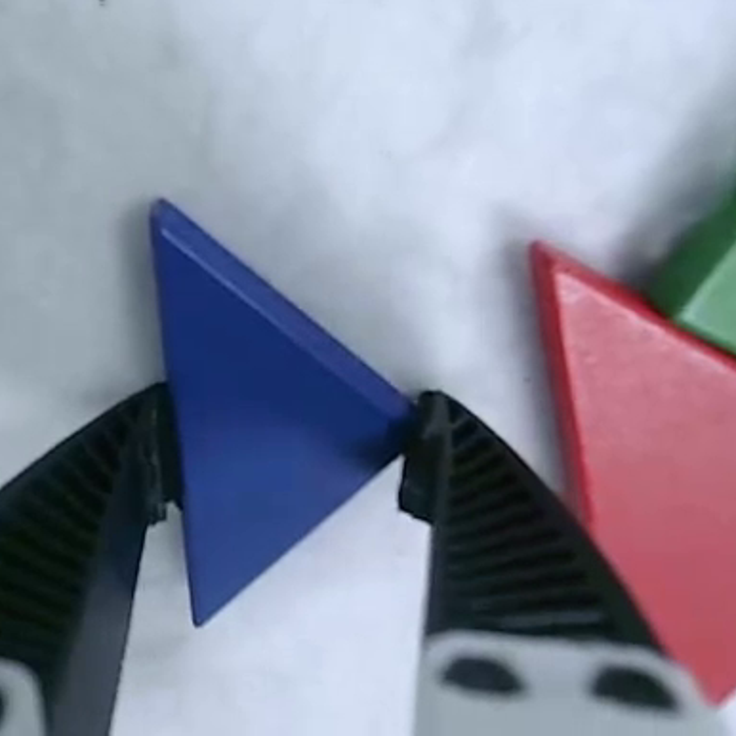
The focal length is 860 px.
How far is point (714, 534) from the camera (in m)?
0.123
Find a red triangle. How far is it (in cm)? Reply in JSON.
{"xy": [706, 473], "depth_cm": 11.8}
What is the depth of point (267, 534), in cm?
12.7
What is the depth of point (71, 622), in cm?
8.4
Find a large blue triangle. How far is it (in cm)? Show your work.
Position in the image: (286, 422)
Endpoints: (176, 413), (393, 389)
Span in pixels = sqrt((393 - 176)^2 + (413 - 389)^2) = 218 px
Real span: about 3.0 cm
Depth = focal length * real span / span in pixels = 860 * 3.0 / 218 = 11.8 cm
